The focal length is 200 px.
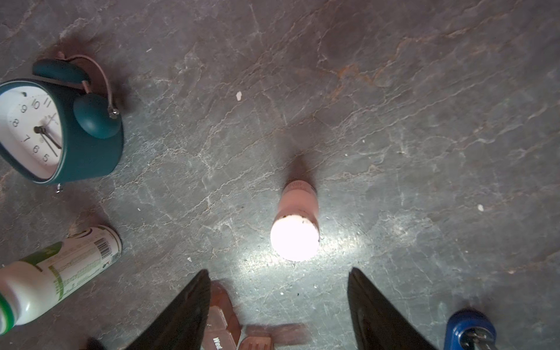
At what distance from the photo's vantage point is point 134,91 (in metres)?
0.202

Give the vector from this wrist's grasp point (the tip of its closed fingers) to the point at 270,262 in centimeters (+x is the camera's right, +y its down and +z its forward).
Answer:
(-0.6, 4.4, 12.1)

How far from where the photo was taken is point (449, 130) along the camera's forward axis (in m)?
0.163

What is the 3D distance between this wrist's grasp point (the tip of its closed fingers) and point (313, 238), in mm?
38

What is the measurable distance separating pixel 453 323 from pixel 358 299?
0.643 ft

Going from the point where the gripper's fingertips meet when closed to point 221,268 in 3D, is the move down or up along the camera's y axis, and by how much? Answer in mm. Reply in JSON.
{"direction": "down", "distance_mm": 55}

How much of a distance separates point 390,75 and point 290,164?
10.9cm

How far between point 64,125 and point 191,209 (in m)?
0.123

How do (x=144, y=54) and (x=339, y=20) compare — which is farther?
(x=144, y=54)

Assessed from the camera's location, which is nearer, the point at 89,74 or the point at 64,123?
the point at 64,123

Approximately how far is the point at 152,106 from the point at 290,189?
0.162 m

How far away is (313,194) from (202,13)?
0.599 ft

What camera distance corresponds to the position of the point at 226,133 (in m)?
0.195

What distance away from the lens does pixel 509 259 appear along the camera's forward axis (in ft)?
0.574

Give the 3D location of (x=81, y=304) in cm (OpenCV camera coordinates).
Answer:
(-27.6, 17.8, 27.7)

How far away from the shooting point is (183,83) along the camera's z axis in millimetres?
192

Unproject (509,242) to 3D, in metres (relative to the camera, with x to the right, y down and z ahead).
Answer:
(0.204, 0.060, 0.172)

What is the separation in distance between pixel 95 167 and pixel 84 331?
0.263m

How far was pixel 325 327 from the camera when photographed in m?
0.220

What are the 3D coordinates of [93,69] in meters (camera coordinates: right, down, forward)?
(-0.184, -0.094, 0.196)

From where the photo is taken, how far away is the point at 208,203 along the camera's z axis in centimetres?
21.3

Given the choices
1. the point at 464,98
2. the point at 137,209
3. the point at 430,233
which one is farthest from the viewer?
the point at 137,209

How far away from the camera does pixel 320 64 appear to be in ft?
0.555

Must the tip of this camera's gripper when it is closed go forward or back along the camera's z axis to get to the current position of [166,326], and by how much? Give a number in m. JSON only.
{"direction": "back", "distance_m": 0.032}

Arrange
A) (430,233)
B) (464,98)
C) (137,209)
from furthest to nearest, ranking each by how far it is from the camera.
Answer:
(137,209), (430,233), (464,98)

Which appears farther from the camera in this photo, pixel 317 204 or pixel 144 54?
pixel 144 54

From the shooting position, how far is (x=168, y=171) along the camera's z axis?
0.213 meters
